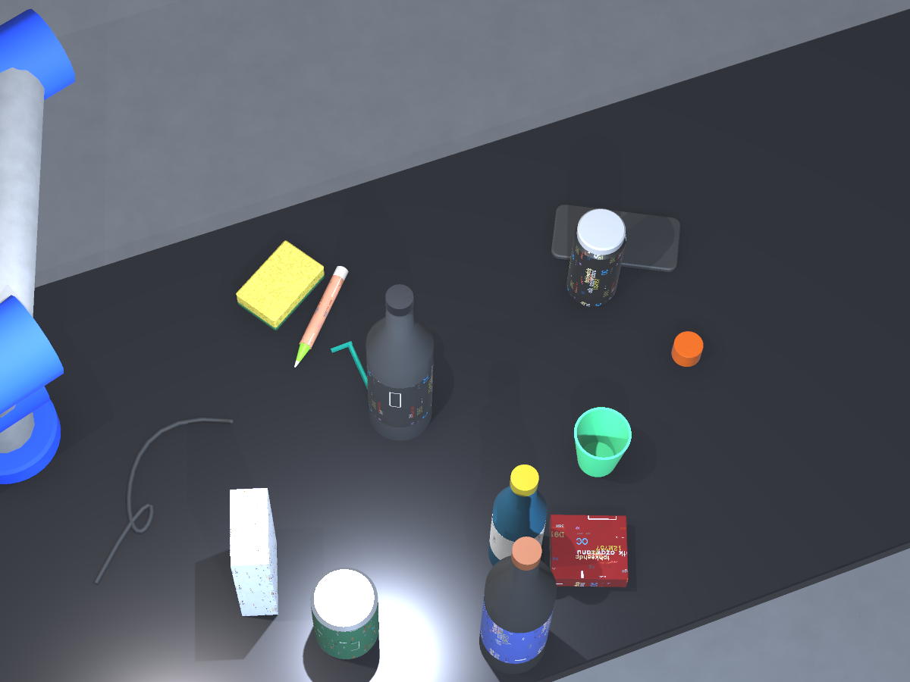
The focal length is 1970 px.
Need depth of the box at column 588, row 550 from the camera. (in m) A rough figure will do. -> 2.3 metres.
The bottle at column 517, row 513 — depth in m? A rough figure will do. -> 2.1 metres.
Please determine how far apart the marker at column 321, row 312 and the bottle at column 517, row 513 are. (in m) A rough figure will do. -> 0.4 metres.
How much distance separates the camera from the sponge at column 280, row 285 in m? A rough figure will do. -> 2.4 metres.
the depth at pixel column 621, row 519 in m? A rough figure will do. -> 2.3 metres.
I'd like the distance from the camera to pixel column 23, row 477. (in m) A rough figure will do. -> 2.3 metres.
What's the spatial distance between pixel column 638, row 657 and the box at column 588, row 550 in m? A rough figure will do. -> 0.7 metres.
